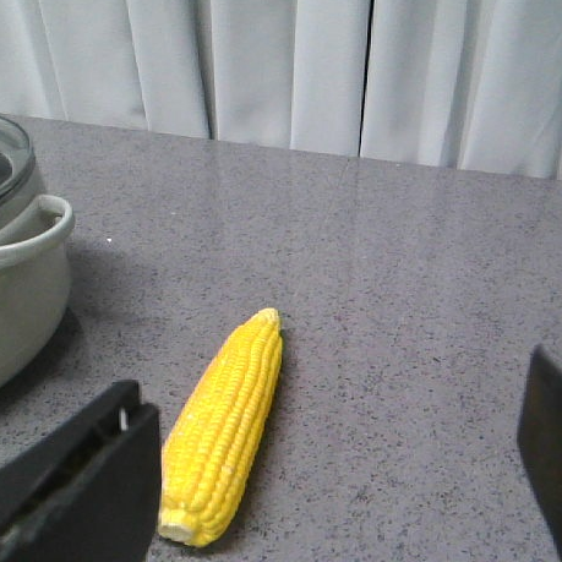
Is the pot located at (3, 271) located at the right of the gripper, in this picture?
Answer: Nope
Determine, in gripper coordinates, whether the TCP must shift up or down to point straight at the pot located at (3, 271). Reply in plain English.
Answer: In gripper coordinates, the vertical direction toward the pot located at (3, 271) is down.
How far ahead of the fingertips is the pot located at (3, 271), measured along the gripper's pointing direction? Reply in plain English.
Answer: The pot located at (3, 271) lies ahead of the gripper tips, along the gripper axis, by 9.2 in.
